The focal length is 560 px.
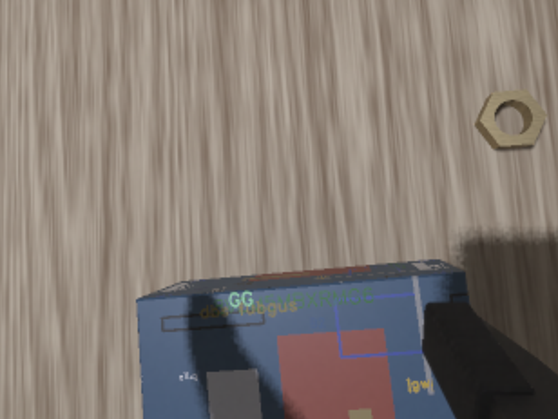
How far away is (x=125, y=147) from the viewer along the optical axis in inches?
11.78

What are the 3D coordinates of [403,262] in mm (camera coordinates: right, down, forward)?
(59, 24, 280)

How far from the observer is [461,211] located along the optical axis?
27.8cm

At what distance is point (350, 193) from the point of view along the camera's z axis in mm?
284

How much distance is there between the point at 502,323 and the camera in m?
0.276

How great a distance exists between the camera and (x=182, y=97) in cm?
29.6

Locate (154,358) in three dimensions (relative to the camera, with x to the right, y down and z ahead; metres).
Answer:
(-0.049, 0.057, 0.229)

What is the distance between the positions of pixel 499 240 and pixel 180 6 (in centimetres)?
20.3

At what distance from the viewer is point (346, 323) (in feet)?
0.722

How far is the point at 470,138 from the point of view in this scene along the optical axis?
0.278 m

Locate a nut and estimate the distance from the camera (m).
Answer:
(522,107), 0.267 m

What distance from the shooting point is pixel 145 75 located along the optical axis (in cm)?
29.8
